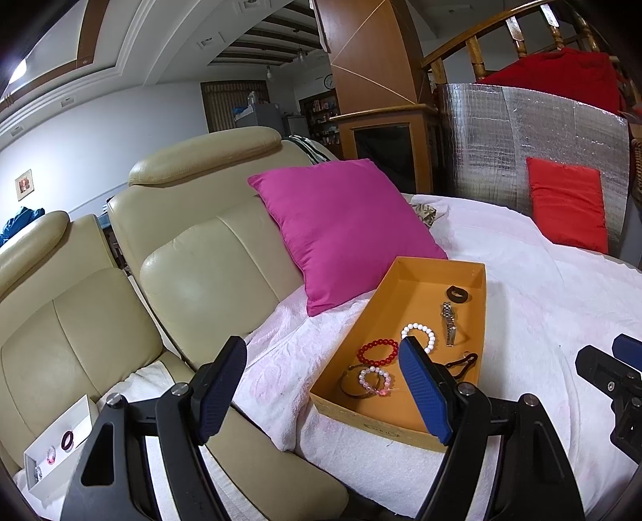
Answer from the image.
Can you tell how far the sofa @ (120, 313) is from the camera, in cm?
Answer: 44.7
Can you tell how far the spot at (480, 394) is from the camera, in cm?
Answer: 6.7
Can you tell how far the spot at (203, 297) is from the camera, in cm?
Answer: 46.4
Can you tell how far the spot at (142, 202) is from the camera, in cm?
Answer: 47.8
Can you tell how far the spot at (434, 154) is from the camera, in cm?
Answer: 91.8
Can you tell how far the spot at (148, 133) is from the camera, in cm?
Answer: 256.7
